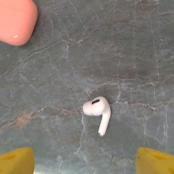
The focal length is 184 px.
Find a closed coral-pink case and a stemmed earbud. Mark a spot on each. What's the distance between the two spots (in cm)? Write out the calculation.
Closed coral-pink case: at (4, 15), depth ≈ 15.9 cm
Stemmed earbud: at (97, 112), depth ≈ 15.0 cm
Difference across the image ≈ 11.5 cm
Depth difference = 15.9 − 15.0 = 0.9 cm
Total distance = √(difference across the image² + depth difference²) = √(11.5² + 0.9²) = 11.5 cm
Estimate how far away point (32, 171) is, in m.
0.091
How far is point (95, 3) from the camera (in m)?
0.160
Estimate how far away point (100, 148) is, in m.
0.162
